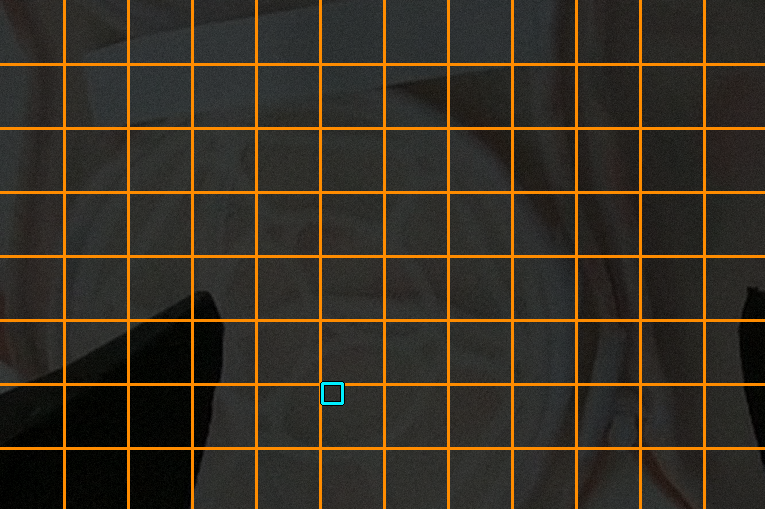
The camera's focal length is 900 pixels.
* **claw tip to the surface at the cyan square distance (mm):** 135
